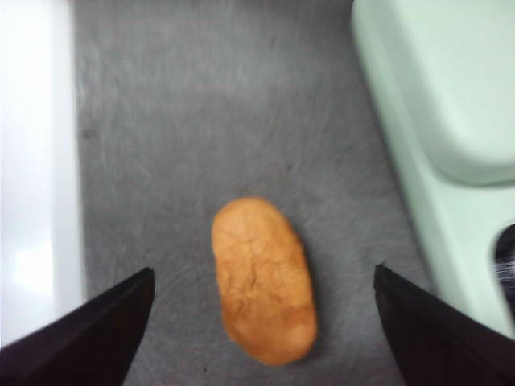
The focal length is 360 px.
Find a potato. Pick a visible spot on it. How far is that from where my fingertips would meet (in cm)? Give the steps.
Where the fingertips would meet: pixel (266, 278), depth ≈ 12.3 cm
Potato: pixel (262, 298), depth ≈ 19.1 cm
Forward = object depth - fingertip depth = 19.1 - 12.3 = 6.8 cm
Right of the fingertips ≈ -0.2 cm
Down from the fingertips ≈ 2.7 cm
Distance = sqrt(forward^2 + right^2 + down^2) = sqrt(6.8^2 + (-0.2)^2 + 2.7^2) = 7.3 cm
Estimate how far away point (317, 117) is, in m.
0.277
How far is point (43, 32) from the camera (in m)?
0.282
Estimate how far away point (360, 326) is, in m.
0.230
